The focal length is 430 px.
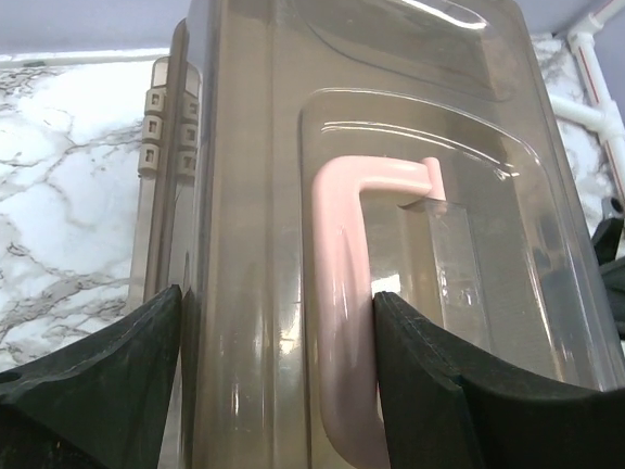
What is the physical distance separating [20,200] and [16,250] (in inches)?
1.54

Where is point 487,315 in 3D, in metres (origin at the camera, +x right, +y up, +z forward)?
(0.069, -0.032, 0.167)

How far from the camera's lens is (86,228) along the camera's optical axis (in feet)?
1.045

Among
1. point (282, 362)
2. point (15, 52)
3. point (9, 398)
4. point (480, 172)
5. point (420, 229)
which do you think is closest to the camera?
point (9, 398)

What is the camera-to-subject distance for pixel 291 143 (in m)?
0.151

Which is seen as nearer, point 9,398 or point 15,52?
point 9,398

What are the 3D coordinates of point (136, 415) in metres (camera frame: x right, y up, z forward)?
(-0.042, -0.043, 0.097)

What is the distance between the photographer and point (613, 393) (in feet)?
0.131

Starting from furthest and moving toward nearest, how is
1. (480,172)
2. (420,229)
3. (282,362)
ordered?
1. (480,172)
2. (420,229)
3. (282,362)

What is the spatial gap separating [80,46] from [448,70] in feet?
1.072

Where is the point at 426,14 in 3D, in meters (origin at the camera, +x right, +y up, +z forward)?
(0.056, 0.107, 0.212)

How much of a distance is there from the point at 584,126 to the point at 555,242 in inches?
23.04

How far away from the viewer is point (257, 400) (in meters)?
0.122

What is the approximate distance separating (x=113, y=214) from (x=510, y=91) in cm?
28.6

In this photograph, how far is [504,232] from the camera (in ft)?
0.612

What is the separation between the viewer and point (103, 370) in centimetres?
8.2

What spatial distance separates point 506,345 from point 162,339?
130 mm

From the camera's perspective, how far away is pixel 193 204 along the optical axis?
141 millimetres

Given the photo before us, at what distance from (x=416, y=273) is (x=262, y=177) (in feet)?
0.219

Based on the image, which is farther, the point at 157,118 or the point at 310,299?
the point at 157,118

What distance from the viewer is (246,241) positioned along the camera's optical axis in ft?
0.435

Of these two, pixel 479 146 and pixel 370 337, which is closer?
pixel 370 337

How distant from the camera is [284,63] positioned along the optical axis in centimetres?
16.4
